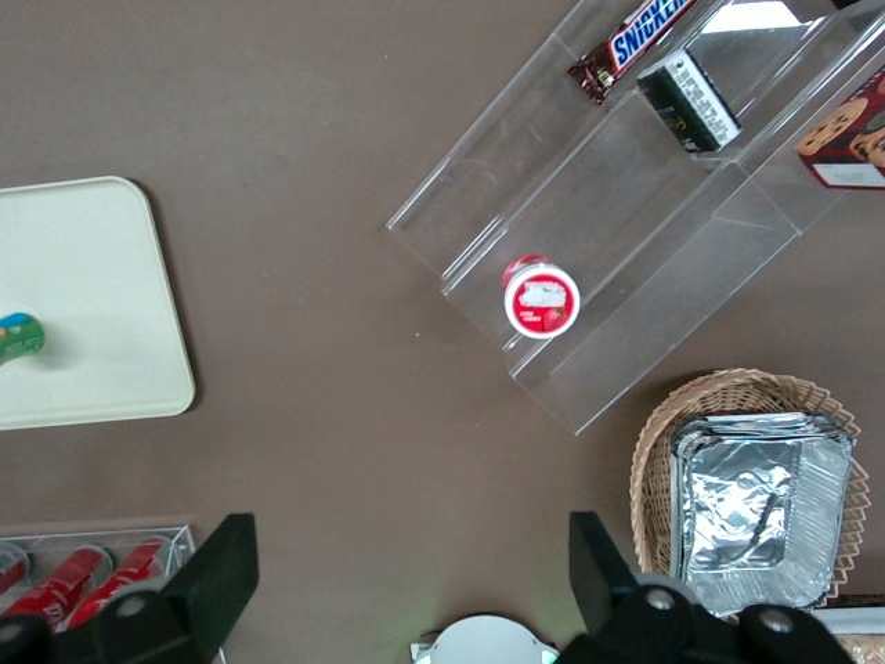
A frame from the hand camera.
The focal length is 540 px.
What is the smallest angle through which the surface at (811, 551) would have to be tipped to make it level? 35°
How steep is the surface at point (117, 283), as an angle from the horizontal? 0°
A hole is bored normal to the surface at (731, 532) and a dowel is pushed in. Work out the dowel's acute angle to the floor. 82°
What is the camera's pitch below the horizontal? 74°
